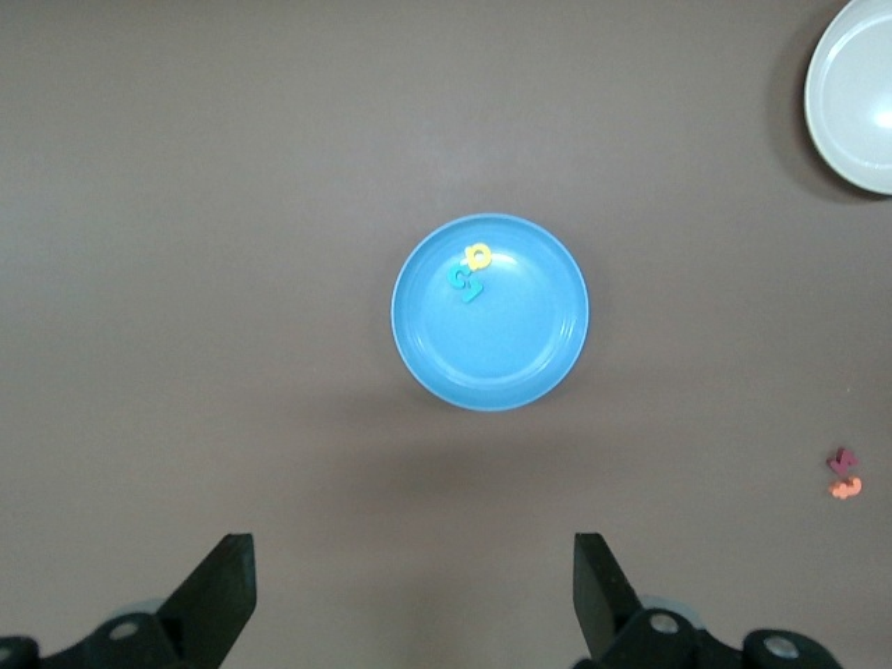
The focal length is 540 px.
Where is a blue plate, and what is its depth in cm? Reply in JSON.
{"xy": [491, 298], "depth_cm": 55.8}
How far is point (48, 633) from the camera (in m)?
0.62
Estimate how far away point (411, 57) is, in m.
0.53
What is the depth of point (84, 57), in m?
0.54
